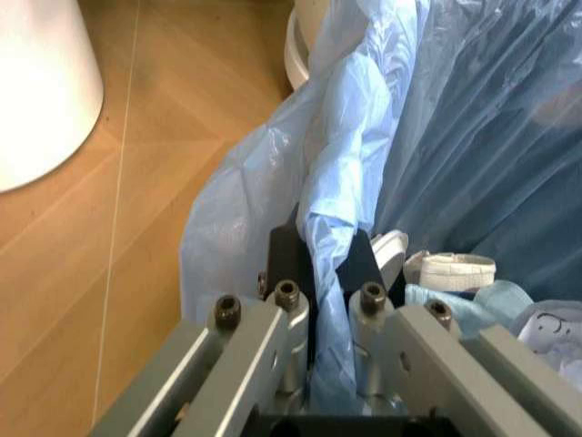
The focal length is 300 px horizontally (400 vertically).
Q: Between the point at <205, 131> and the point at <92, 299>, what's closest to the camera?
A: the point at <92, 299>
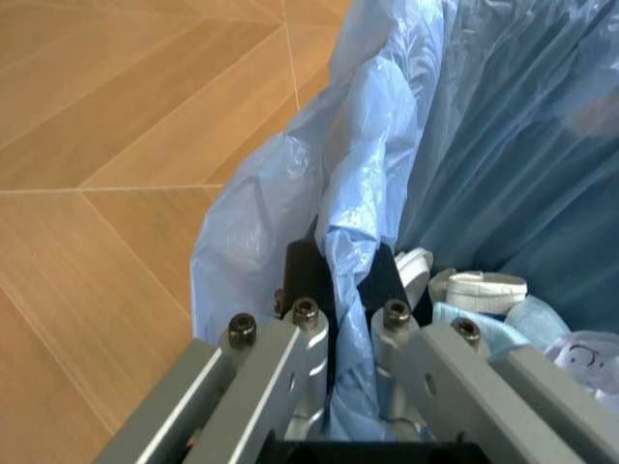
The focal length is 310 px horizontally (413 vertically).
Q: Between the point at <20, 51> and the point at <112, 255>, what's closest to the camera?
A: the point at <112, 255>
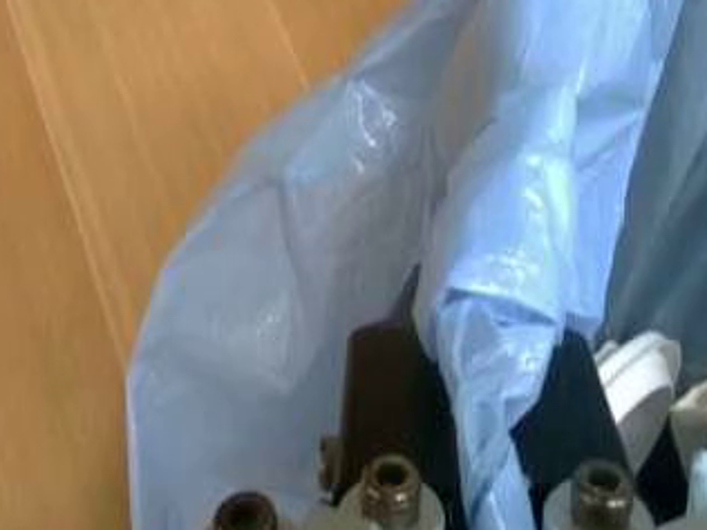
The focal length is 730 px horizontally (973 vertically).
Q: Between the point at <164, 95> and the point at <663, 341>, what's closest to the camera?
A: the point at <663, 341>
